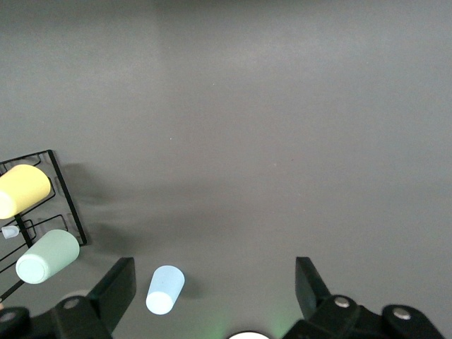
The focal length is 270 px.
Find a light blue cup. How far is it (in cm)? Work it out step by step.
Pixel: (168, 279)
Opposite edges: (157, 313), (172, 266)
Size in pixels = √((172 - 157)² + (313 - 266)²) = 49 px
True size ≈ 10.4 cm
Distance from the camera = focal length · true size / size in pixels = 270 · 10.4 / 49 = 57.3 cm
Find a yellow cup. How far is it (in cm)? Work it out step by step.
Pixel: (24, 185)
Opposite edges: (8, 170), (29, 207)
Size in pixels = √((29 - 8)² + (207 - 170)²) = 43 px
True size ≈ 7.6 cm
Distance from the camera = focal length · true size / size in pixels = 270 · 7.6 / 43 = 47.7 cm
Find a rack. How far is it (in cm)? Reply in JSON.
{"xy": [37, 220], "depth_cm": 62.2}
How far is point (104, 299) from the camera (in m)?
0.117
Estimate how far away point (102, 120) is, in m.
0.558
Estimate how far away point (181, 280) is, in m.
0.634
